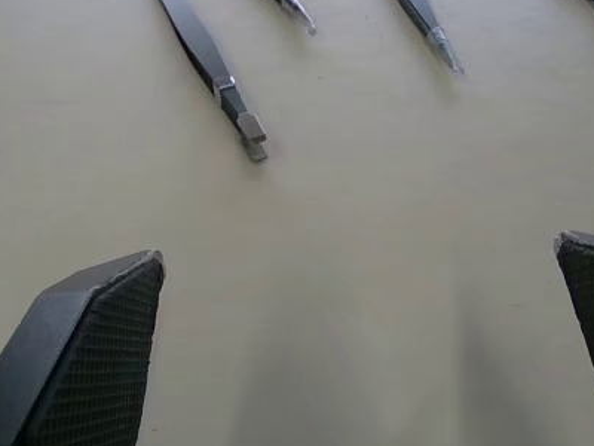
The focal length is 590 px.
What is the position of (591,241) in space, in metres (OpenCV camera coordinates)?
(0.047, 0.003, 0.092)

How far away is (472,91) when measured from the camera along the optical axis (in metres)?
0.184

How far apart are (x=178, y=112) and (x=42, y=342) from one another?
120 mm

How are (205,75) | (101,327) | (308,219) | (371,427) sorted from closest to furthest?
(101,327) < (371,427) < (308,219) < (205,75)

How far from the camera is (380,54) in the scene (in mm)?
197

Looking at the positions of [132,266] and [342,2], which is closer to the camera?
[132,266]

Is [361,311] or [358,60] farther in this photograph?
[358,60]

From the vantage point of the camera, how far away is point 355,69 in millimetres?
192

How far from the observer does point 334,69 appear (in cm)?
19.2

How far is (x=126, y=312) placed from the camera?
0.084 meters

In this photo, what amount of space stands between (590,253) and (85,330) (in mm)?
74

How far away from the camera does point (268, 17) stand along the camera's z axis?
0.691 ft

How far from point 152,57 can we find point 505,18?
12.9 cm

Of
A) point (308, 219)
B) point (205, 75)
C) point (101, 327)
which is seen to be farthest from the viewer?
point (205, 75)

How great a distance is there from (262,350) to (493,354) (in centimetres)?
5.0

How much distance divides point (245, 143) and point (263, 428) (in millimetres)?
82

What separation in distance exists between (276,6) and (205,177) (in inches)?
3.50

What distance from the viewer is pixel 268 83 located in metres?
0.187

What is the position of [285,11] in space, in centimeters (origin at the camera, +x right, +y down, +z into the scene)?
(-0.4, -7.8, 21.3)

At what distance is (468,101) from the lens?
0.595ft

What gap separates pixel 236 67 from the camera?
192 mm

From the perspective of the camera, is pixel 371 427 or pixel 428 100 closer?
pixel 371 427

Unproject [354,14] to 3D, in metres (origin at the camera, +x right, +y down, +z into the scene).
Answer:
(0.021, -0.077, 0.213)
